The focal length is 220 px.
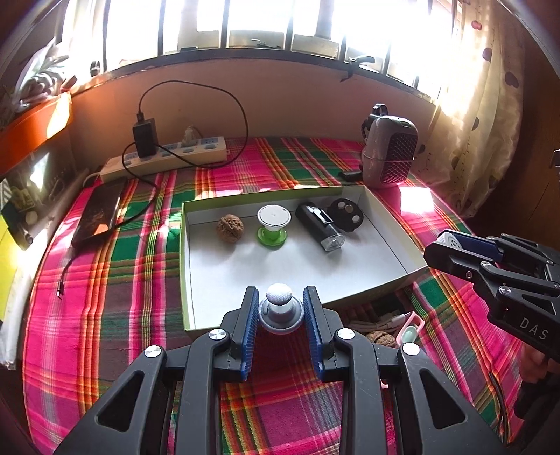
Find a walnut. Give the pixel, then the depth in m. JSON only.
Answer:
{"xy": [230, 228], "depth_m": 0.215}

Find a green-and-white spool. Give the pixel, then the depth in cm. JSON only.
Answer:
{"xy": [273, 225], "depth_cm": 21.0}

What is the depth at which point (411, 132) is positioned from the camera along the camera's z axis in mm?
285

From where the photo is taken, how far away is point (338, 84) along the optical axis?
412 mm

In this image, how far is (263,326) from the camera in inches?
4.34

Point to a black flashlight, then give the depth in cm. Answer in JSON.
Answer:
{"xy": [320, 228], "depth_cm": 23.3}

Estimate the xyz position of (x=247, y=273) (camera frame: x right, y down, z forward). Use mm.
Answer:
(-31, 34, 207)

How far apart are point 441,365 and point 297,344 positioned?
0.511ft

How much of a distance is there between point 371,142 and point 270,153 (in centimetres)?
19.9

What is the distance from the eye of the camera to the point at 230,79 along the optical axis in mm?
358

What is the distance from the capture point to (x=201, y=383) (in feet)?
0.17

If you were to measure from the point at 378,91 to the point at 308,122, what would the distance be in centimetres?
22.4

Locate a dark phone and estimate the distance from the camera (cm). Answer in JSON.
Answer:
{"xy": [99, 214], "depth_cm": 22.8}

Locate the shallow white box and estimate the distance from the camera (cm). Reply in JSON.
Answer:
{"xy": [385, 224], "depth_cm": 25.5}

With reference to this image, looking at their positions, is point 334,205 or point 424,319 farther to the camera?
point 334,205

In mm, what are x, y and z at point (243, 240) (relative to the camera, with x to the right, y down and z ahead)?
(-40, 3, 233)

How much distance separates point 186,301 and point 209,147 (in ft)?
0.96

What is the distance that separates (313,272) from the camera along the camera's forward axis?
21.5 cm

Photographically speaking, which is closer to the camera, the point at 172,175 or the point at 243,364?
the point at 243,364

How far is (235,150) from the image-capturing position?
0.41 m

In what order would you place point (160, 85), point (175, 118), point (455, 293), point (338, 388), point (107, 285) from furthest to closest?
point (175, 118) → point (160, 85) → point (455, 293) → point (107, 285) → point (338, 388)

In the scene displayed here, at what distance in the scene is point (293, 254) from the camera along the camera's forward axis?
0.23 meters
